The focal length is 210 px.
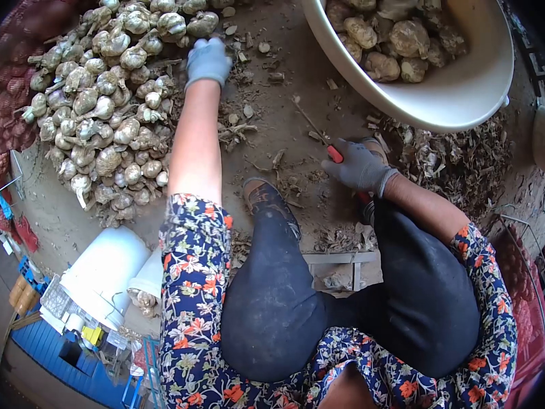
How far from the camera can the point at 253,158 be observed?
0.497 meters

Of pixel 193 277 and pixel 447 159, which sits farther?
pixel 447 159

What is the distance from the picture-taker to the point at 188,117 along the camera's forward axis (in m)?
0.264

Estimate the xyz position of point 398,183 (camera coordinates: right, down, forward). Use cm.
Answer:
(18.7, -3.2, 27.0)

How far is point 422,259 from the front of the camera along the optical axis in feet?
0.660

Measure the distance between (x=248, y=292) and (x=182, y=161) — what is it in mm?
180

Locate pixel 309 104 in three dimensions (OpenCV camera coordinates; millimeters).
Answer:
(81, -214, 406)

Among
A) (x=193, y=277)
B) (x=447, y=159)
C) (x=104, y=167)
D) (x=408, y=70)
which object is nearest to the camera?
(x=193, y=277)

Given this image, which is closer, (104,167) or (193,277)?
(193,277)

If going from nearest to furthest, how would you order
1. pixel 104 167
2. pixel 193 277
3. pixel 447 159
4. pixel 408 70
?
1. pixel 193 277
2. pixel 408 70
3. pixel 104 167
4. pixel 447 159

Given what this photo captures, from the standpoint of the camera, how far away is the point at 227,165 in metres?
0.516

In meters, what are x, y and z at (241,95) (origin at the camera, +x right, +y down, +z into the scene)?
(-0.065, -0.237, 0.409)

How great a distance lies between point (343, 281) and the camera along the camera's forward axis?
730 millimetres

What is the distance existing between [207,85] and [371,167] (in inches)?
10.96

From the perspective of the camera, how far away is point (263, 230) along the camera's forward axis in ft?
1.210

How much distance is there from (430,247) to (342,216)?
0.352 meters

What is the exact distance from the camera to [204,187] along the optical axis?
9.87 inches

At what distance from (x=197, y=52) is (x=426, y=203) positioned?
44.3 centimetres

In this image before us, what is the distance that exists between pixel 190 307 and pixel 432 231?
32.6 cm

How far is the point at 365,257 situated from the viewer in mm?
611

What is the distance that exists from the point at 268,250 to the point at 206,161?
0.165 metres

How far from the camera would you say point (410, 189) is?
263 mm

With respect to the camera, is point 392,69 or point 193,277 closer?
point 193,277
